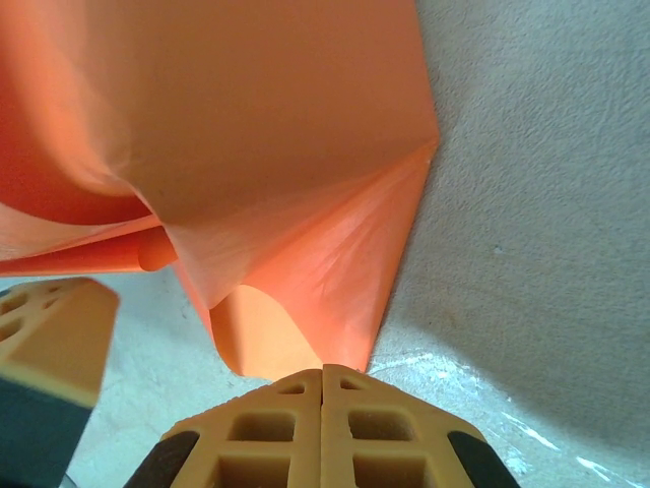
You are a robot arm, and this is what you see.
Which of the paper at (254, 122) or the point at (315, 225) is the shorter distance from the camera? The paper at (254, 122)
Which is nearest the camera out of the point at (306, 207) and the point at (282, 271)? The point at (306, 207)
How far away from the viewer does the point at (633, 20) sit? 0.063 metres
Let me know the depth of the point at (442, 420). 0.067 metres
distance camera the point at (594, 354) 0.077 metres
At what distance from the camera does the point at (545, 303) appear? 0.081 metres
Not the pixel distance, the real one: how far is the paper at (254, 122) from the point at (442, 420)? 0.064 metres
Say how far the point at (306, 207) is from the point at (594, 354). 0.066 metres
